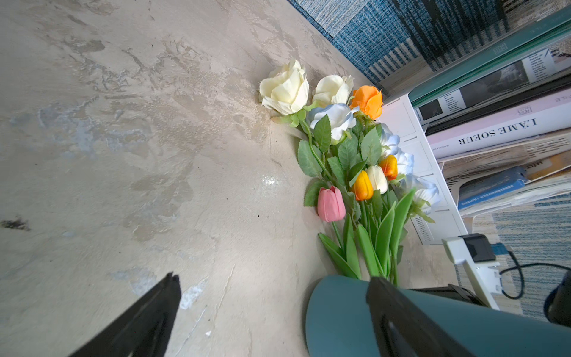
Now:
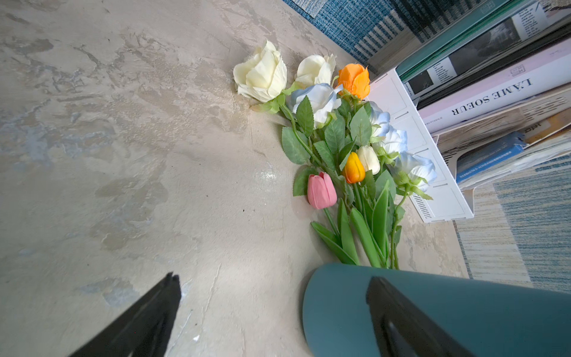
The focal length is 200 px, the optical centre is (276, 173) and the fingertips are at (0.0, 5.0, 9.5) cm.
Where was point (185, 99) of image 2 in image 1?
[213, 106]
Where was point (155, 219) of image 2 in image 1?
[180, 216]
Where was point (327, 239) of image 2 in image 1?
[333, 251]
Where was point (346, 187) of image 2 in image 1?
[354, 203]
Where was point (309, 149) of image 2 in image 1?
[321, 163]
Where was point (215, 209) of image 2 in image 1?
[233, 212]
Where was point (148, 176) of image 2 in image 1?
[177, 175]
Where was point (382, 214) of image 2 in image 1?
[387, 232]
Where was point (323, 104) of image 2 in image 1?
[339, 122]
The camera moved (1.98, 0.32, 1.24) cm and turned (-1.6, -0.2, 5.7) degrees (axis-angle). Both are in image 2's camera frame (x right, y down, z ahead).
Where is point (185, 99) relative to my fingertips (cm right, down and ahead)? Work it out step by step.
Match in image 1: (213, 106)
Lens distortion: small
Corrected for the turn = (213, 106) rotated by (1.6, 0.2, -5.7) degrees = (207, 106)
Disparity in x = 207 - 185 = 22 px
Pixels from centre = 207 - 276 = -69 px
Depth = (focal length * move right - pixels from centre * move ahead) / disparity = (200 * 1.98 - (-69) * 1.24) / 22 = (396 - (-85.56)) / 22 = 481.56 / 22 = 21.9 cm
Right of the camera: about -10.0 cm
Down from the camera: about -7.5 cm
Offset = (right, down, depth) - fingertips = (-10.0, -7.5, 21.9) - (0.0, 5.0, 9.5) = (-10.0, -12.5, 12.4) cm
Would closing now pinch that exact spot? no
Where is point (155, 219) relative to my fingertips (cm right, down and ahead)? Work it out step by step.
Match in image 1: (180, 216)
Lens distortion: small
Corrected for the turn = (180, 216) rotated by (1.6, 0.2, -5.7) degrees = (186, 219)
Disparity in x = 186 - 155 = 31 px
Pixels from centre = 186 - 276 = -90 px
Depth = (focal length * move right - pixels from centre * move ahead) / disparity = (200 * 1.98 - (-90) * 1.24) / 31 = (396 - (-111.6)) / 31 = 507.6 / 31 = 16.4 cm
Right of the camera: about -9.9 cm
Down from the camera: about 3.5 cm
Offset = (right, down, depth) - fingertips = (-9.9, 3.5, 16.4) - (0.0, 5.0, 9.5) = (-9.9, -1.5, 6.9) cm
Would closing now pinch that exact spot? no
